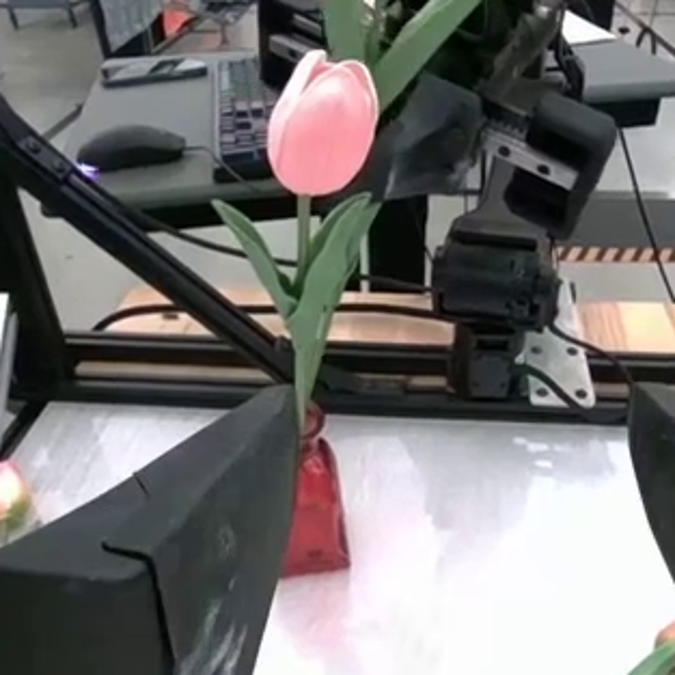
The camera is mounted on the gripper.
After a 90-degree clockwise rotation of the image, is the leaf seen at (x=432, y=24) positioned above or below the red vase? below
Which side of the leaf is the red vase on, right or left? left
